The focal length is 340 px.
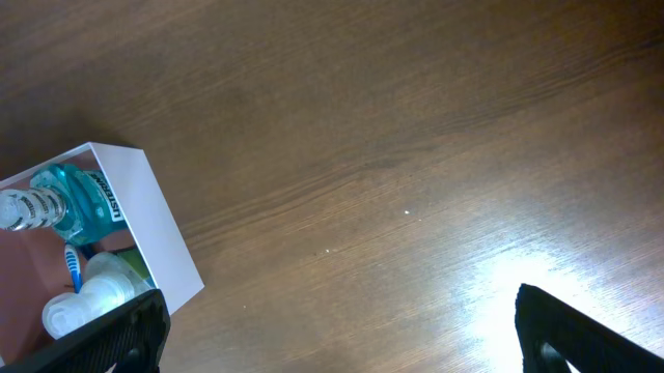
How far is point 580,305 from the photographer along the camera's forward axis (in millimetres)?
416

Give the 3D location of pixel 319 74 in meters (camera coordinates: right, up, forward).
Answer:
(-0.012, 0.138, 0.416)

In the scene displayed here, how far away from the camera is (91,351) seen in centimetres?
6.7

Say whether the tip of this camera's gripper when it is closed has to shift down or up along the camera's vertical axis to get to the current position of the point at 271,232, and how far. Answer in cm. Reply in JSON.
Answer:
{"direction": "down", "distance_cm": 2.4}

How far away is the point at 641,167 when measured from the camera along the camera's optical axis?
410mm

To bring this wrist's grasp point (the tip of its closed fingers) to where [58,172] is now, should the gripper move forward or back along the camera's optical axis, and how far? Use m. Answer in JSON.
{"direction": "forward", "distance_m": 0.198}

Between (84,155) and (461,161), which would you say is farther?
(461,161)

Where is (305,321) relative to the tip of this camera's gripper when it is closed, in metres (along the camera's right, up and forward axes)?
(-0.029, -0.137, 0.329)

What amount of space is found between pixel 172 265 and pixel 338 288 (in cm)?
19.7

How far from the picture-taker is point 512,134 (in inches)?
16.25

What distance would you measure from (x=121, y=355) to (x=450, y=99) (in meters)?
0.417

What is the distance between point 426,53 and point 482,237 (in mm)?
239

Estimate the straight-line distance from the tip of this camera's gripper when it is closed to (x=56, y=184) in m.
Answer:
0.303

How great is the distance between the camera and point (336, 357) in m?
0.425

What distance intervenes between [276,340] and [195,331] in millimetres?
104

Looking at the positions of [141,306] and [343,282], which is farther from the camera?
[343,282]

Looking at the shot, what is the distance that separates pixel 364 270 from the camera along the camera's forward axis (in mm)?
421

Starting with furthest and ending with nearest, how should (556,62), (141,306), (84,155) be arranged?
(556,62), (84,155), (141,306)

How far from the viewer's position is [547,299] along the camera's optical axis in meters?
0.081

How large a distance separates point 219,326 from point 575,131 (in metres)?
0.508

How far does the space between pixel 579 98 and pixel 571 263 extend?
0.204m

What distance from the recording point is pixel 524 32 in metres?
0.410

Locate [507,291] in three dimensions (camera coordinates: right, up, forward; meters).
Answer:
(0.224, -0.133, 0.417)

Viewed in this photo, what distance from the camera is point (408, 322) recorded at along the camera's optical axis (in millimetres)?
421

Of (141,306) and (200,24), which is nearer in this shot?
(141,306)

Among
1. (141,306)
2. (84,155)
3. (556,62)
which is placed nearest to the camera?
(141,306)

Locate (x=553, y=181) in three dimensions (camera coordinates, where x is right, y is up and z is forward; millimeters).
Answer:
(278, 5, 413)
